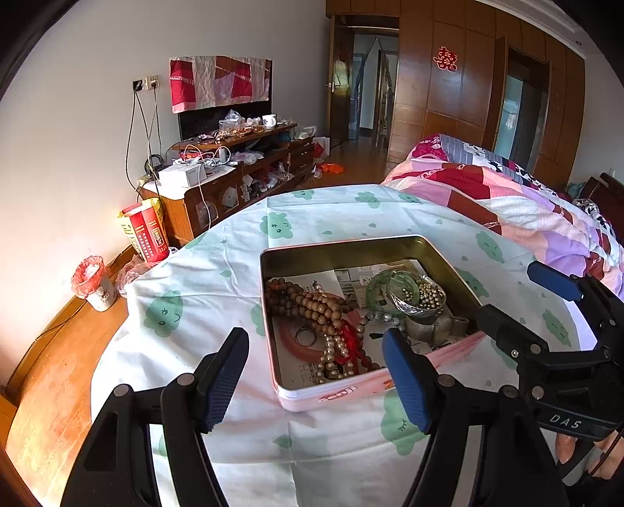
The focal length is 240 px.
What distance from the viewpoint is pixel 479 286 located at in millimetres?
271

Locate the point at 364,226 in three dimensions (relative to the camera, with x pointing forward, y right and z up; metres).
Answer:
(0.365, 0.078, 0.066)

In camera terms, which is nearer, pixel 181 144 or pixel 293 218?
pixel 293 218

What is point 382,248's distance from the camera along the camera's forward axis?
27.7 cm

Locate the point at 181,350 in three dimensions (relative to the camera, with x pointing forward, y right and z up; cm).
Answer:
(18.2, -11.9, -7.3)

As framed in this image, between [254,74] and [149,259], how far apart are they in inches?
58.03

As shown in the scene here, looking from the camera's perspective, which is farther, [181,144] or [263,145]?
[263,145]

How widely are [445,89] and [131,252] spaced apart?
3.41 m

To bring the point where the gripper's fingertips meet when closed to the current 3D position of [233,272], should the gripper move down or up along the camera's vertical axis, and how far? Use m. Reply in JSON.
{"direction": "up", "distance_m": 0.031}

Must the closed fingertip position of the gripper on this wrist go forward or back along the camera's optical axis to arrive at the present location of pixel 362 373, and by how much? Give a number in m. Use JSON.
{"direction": "forward", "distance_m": 0.048}

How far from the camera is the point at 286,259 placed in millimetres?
255

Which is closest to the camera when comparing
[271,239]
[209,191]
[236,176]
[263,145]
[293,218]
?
[271,239]

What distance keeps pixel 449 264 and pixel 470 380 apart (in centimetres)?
12.6

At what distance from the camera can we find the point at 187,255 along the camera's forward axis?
0.943ft

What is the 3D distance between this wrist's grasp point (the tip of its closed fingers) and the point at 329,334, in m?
0.06

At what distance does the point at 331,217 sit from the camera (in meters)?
0.37

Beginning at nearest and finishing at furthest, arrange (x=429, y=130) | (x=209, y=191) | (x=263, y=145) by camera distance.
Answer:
1. (x=209, y=191)
2. (x=263, y=145)
3. (x=429, y=130)

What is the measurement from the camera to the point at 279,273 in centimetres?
26.7

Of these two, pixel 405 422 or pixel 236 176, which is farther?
pixel 236 176

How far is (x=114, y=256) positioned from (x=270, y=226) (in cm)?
131.6

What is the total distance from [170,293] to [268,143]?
169.9cm

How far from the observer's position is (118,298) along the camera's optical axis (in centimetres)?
93.5

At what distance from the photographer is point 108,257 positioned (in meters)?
1.01

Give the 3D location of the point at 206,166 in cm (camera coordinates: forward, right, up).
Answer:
(110.0, -57.6, 54.5)

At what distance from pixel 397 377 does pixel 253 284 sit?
0.668 ft

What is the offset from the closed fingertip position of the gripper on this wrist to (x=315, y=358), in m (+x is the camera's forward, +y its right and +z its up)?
(0.065, 0.001, -0.042)

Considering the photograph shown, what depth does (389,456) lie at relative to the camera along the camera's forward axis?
0.13 metres
